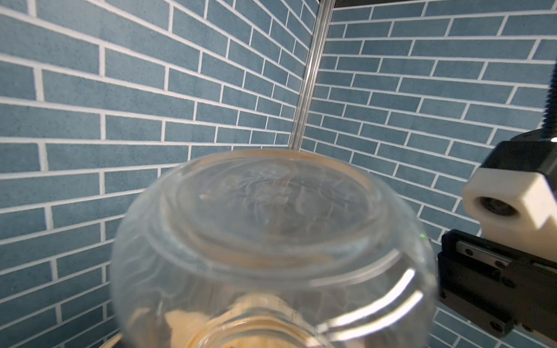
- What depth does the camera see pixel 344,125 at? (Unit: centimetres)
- around 72.0 cm
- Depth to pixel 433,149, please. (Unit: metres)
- around 0.602 m
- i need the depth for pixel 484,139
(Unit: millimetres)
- around 550 mm
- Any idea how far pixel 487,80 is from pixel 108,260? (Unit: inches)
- around 34.7 in
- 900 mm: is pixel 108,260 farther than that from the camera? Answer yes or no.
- no
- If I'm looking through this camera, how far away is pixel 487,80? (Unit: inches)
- around 21.3 in
